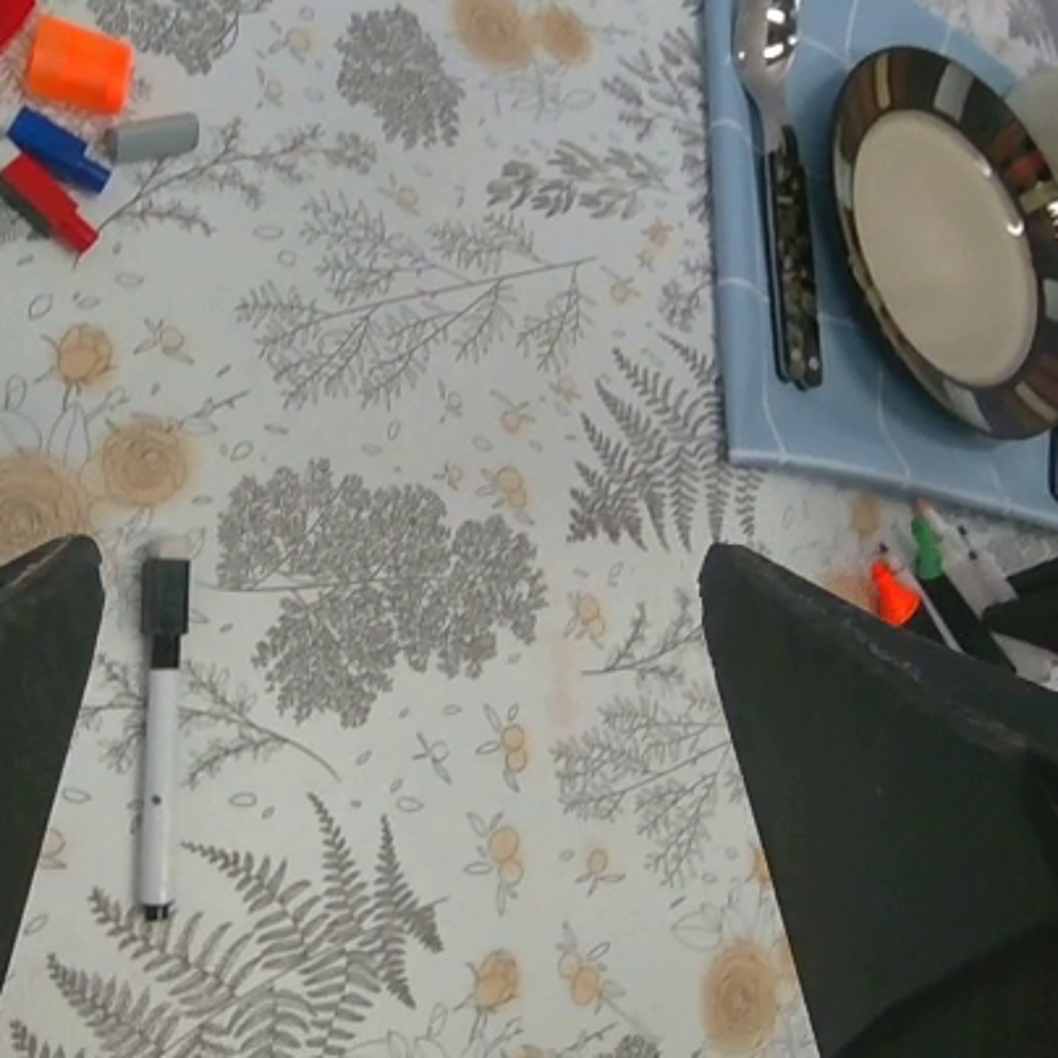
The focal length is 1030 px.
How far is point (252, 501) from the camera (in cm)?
34.3
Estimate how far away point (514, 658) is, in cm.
38.0
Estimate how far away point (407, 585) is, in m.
0.365
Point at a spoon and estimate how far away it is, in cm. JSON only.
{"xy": [763, 35], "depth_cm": 50.7}
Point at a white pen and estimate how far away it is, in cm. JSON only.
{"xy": [163, 580], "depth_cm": 31.2}
